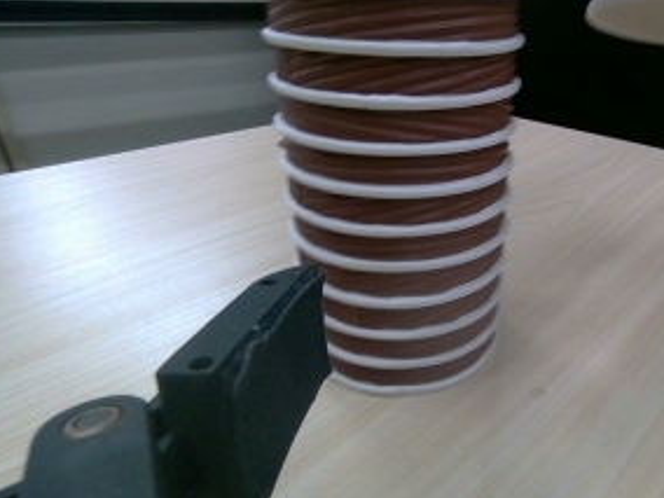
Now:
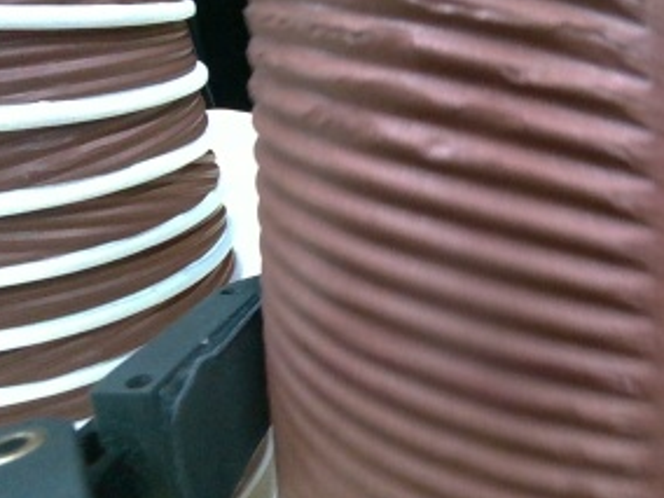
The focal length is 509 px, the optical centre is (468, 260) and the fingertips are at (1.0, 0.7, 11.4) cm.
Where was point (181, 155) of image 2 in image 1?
[503, 91]
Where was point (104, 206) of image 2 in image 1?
[467, 114]
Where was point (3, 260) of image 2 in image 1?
[417, 139]
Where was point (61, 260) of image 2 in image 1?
[442, 144]
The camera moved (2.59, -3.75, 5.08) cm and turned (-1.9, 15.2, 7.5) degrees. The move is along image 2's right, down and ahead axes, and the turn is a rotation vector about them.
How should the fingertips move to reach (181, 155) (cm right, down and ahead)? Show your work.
In image 1: (503, 91)
Lens distortion: small
Without the rotation = (503, 91) rotated by (1.9, -15.2, -7.5) degrees = (342, 74)
Parallax in x = 342 - 181 = 161 px
Pixels from centre = 342 - 468 = -126 px
Depth = (focal length · move right - pixels from centre · move ahead) / parallax = (509 · 2.59 - (-126) · 5.08) / 161 = (1318.31 - (-640.08)) / 161 = 1958.39 / 161 = 12.2 cm
Right of the camera = (x - centre x) · depth / focal length = (181 - 468) · 12.2 / 509 = -6.9 cm
Down from the camera = (y - centre y) · depth / focal length = (155 - 260) · 12.2 / 509 = -2.5 cm
From the fingertips = (right, down, depth) - fingertips = (-6.9, -2.5, 12.2) - (1.0, 0.7, 11.4) = (-7.9, -3.2, 0.8) cm
Between the fingers? no
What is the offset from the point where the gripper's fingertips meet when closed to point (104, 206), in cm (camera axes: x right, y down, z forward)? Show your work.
In image 1: (467, 114)
Lens distortion: small
Without the rotation = (467, 114) rotated by (1.9, -15.2, -7.5) degrees = (307, 100)
Parallax in x = 307 - 104 = 203 px
Pixels from centre = 307 - 468 = -161 px
Depth = (focal length · move right - pixels from centre · move ahead) / parallax = (509 · 2.59 - (-161) · 5.08) / 203 = (1318.31 - (-817.88)) / 203 = 2136.19 / 203 = 10.5 cm
Right of the camera = (x - centre x) · depth / focal length = (104 - 468) · 10.5 / 509 = -7.5 cm
Down from the camera = (y - centre y) · depth / focal length = (206 - 260) · 10.5 / 509 = -1.1 cm
From the fingertips = (right, down, depth) - fingertips = (-7.5, -1.1, 10.5) - (1.0, 0.7, 11.4) = (-8.5, -1.8, -0.9) cm
Between the fingers? no
